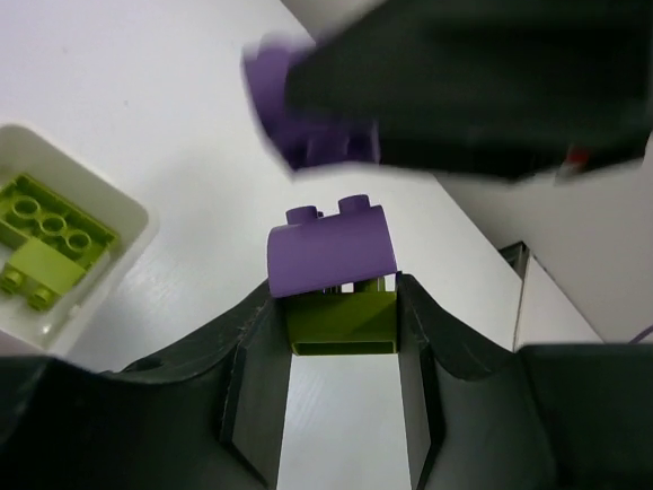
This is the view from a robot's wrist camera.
How long is the curved purple brick at column 317, row 254 please? -> 3 cm
will need to grip the curved purple brick at column 317, row 254, how wide is it -> 2 cm
Let me know the depth of the curved purple brick at column 317, row 254. -> 12 cm
